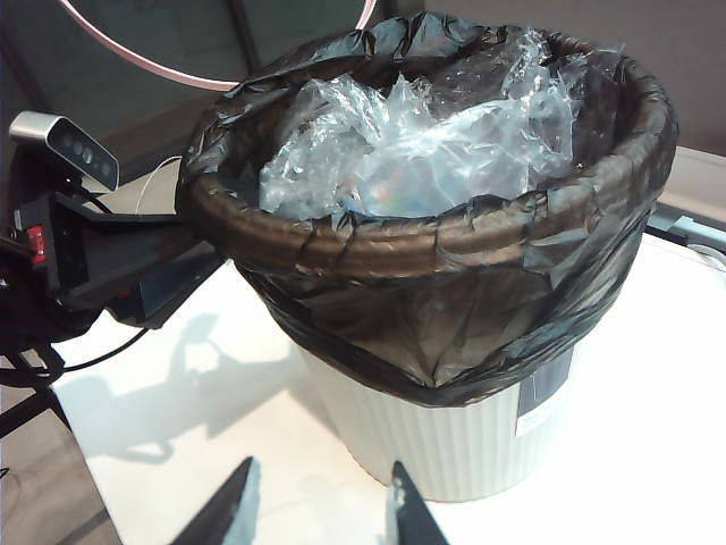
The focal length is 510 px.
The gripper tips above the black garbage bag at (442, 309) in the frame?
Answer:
No
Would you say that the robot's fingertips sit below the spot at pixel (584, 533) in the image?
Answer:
No
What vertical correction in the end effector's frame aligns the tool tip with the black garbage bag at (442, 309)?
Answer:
Down 3.9 centimetres
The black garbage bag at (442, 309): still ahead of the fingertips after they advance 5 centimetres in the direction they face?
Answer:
Yes
